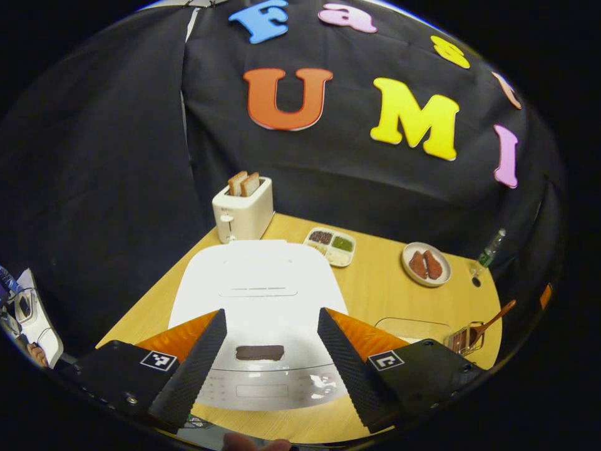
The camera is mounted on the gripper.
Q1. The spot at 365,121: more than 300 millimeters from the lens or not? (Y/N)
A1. Y

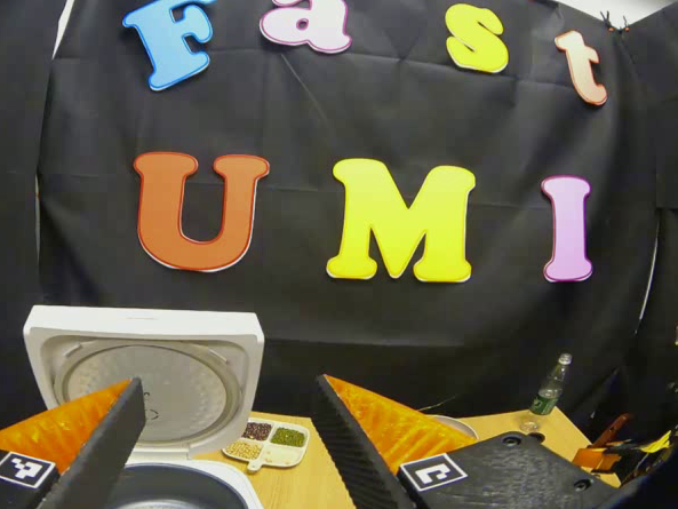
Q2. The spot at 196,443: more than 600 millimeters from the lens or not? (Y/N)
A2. N

